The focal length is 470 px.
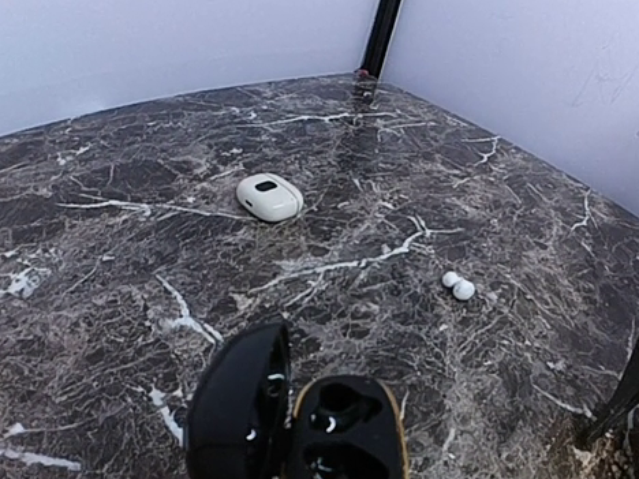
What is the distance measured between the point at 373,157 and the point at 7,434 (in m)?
0.45

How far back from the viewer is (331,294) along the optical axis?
12.75 inches

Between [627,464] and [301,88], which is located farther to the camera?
[301,88]

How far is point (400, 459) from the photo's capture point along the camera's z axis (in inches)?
3.13

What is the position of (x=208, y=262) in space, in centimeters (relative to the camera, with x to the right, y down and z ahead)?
(-7.9, 1.6, 32.4)

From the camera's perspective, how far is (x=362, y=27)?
845mm

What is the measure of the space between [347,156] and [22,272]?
35.4 centimetres

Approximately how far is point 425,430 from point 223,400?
198mm

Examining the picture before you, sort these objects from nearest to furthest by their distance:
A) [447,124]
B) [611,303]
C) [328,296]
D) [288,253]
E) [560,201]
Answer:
1. [328,296]
2. [288,253]
3. [611,303]
4. [560,201]
5. [447,124]

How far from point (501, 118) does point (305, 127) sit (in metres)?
0.42

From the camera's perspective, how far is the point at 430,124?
0.68 m

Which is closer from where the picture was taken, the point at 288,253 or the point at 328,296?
the point at 328,296

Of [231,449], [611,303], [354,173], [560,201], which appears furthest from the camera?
[560,201]

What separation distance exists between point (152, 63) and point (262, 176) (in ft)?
0.96

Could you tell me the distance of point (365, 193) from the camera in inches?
17.91

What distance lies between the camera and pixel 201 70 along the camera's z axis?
24.38 inches

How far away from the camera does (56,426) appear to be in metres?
0.20

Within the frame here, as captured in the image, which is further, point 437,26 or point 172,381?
point 437,26

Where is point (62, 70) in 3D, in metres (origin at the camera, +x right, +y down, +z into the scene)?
(-0.294, -0.196, 0.459)

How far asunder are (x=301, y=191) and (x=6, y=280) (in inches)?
10.40

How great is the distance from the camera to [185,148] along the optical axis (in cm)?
45.9

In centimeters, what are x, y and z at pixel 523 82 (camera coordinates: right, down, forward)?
(35.5, -27.9, 73.8)

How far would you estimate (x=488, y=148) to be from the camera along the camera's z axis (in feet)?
2.17
